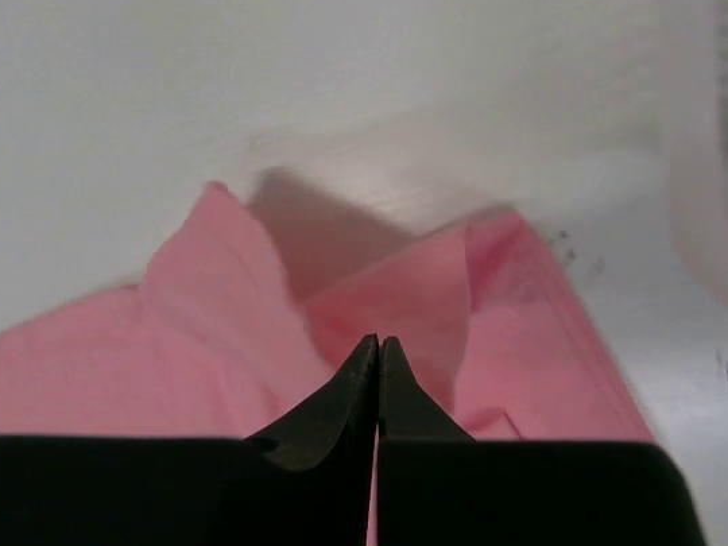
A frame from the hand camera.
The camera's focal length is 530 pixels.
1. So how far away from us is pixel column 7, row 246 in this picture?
around 31.4 cm
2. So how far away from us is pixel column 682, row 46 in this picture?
around 21.1 cm
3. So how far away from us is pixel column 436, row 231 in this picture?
around 25.2 cm
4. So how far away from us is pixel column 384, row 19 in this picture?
around 23.8 cm
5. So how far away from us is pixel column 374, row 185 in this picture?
around 25.5 cm
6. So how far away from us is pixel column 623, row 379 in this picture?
around 24.4 cm
